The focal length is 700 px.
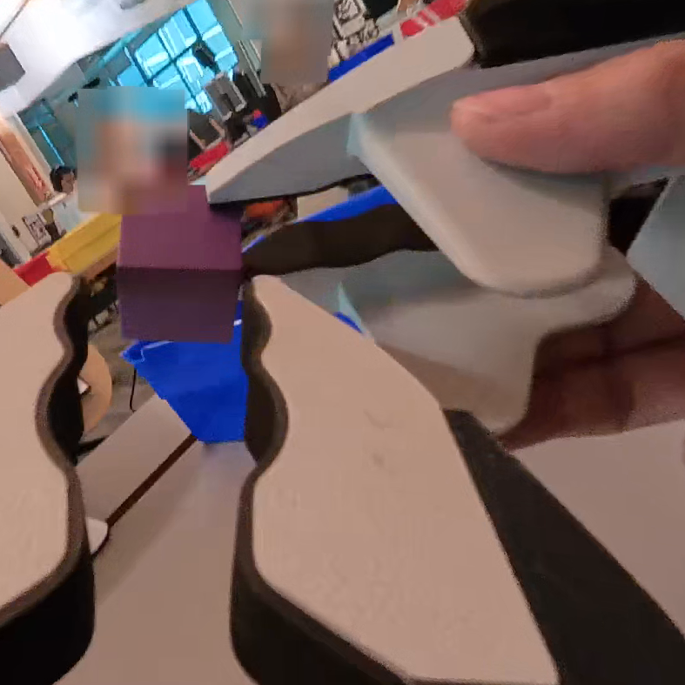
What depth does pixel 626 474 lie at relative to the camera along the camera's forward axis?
0.341 m

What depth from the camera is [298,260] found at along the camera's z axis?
0.172 metres

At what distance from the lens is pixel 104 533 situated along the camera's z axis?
1.664 ft

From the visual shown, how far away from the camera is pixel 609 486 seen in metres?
0.338

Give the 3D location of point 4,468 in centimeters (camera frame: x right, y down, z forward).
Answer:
(-4.0, 1.5, 7.5)

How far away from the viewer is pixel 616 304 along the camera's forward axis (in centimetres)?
17.5

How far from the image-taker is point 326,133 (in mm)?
138

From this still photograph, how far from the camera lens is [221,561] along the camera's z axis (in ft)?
1.358

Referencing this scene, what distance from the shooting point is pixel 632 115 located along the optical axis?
0.125 m

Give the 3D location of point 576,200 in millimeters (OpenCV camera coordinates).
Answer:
(36, -24, 132)

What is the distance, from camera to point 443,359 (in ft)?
0.558
